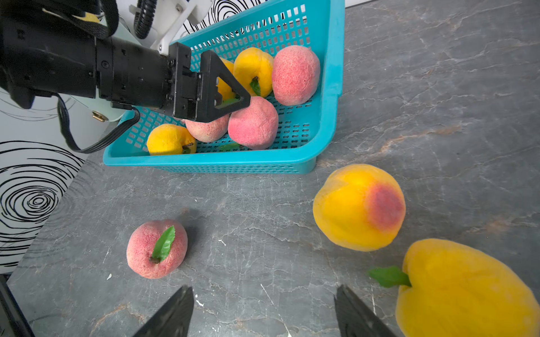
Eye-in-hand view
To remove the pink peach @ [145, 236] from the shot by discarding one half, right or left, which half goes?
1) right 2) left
2) left
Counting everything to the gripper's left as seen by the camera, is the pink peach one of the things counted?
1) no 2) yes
2) yes
